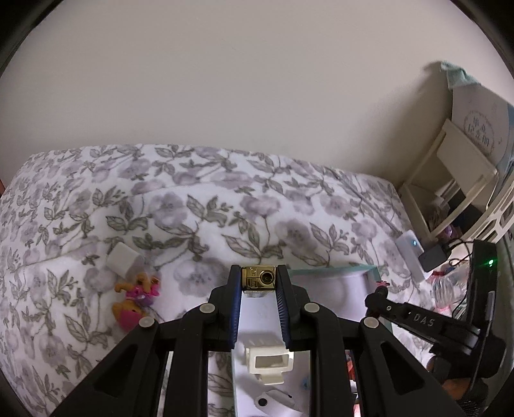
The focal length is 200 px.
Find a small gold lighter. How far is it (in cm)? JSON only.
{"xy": [257, 277], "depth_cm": 11.3}
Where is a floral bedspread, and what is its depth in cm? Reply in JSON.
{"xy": [199, 212], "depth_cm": 30.7}
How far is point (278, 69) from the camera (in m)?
0.295
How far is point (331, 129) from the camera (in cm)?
39.2
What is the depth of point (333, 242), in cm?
32.1
